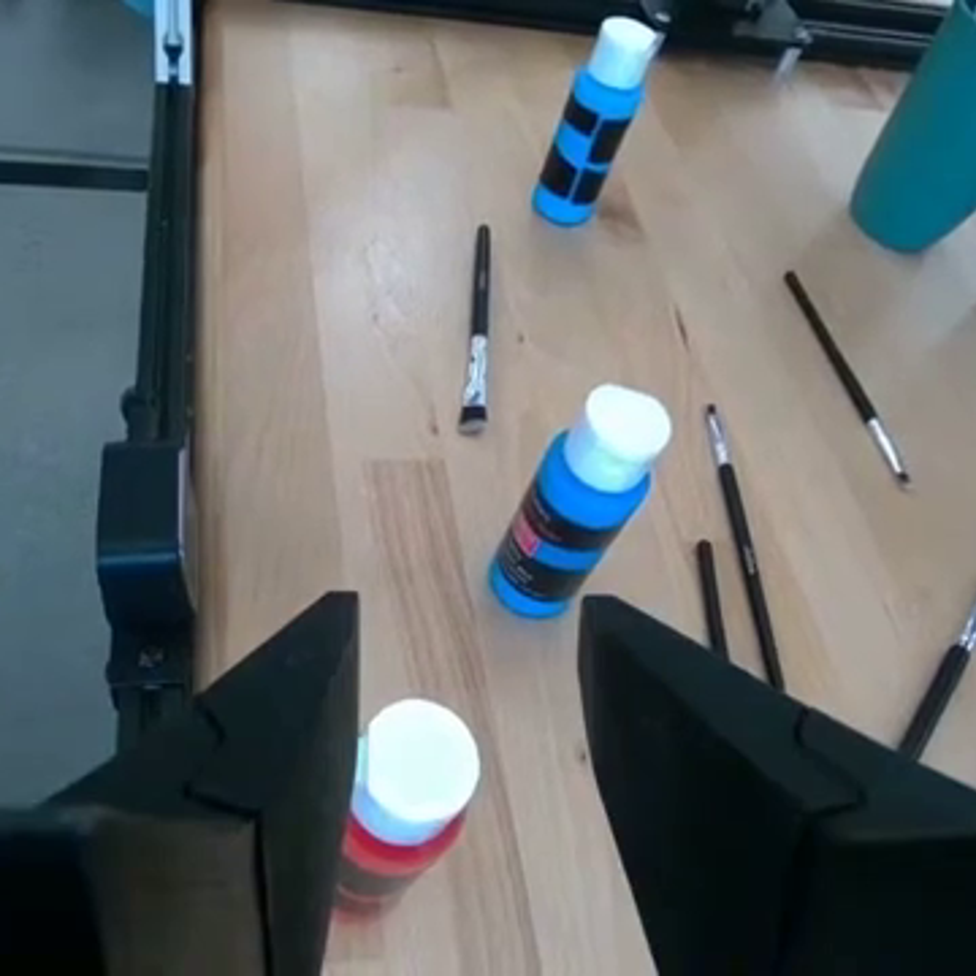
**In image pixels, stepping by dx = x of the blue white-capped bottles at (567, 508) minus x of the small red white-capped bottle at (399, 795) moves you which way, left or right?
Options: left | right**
right

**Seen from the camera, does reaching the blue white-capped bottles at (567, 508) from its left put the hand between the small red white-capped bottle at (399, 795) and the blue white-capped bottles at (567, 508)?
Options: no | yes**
yes

